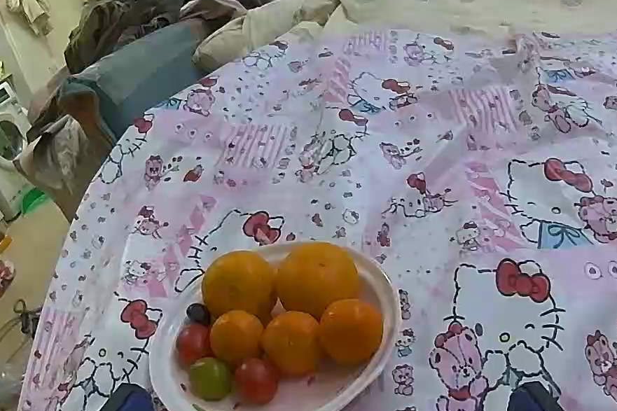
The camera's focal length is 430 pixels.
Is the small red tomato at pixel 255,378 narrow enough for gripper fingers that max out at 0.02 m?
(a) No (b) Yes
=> (a)
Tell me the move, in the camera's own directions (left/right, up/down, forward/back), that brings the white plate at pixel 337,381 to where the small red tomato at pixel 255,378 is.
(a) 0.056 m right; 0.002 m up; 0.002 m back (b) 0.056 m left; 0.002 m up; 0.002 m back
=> (b)
